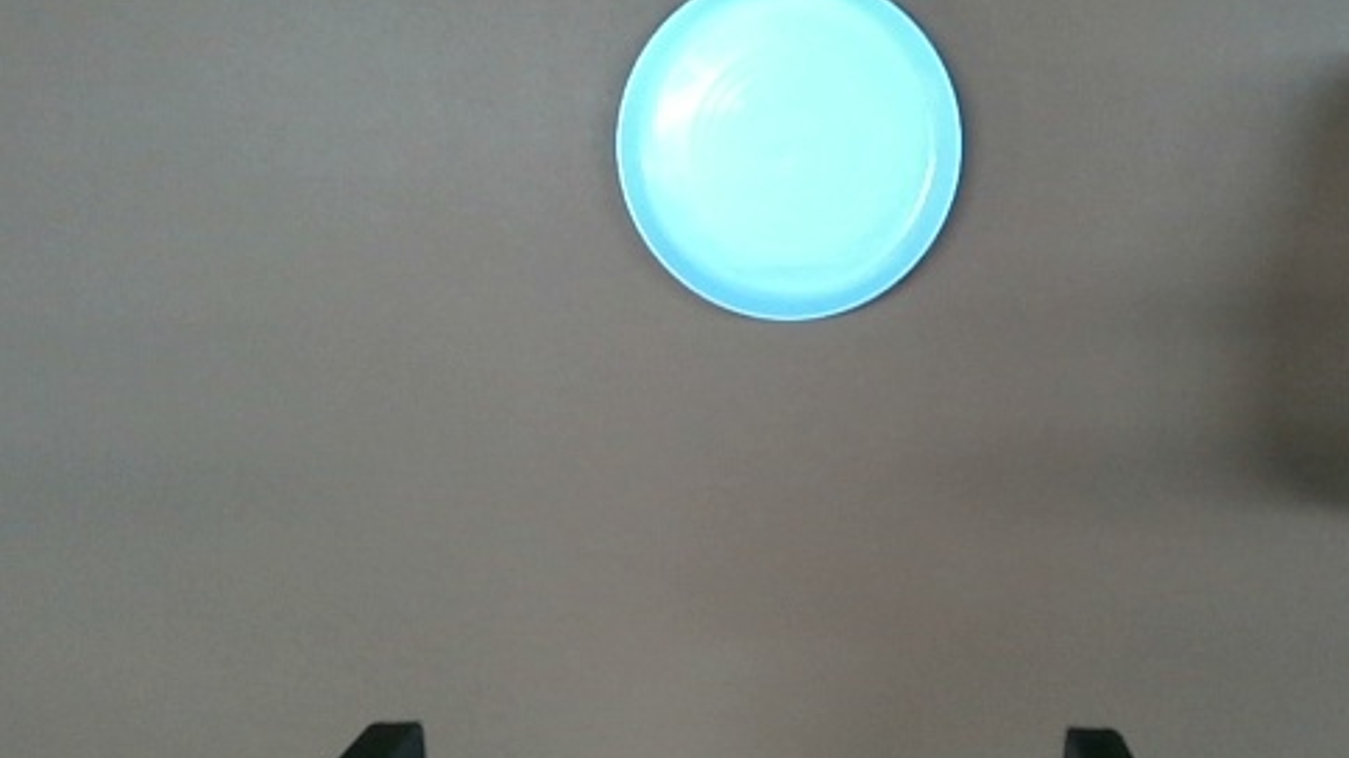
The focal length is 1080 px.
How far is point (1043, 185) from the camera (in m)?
0.59
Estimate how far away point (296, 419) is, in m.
0.64
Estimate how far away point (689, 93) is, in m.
0.58
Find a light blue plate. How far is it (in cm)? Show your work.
Position in the image: (787, 129)
Edge pixels: (620, 144), (960, 144)
Size in the image = 960 - 620 = 340 px
Real size ≈ 18.4 cm
Depth = focal length * real size / size in the image = 1080 * 18.4 / 340 = 58.4 cm
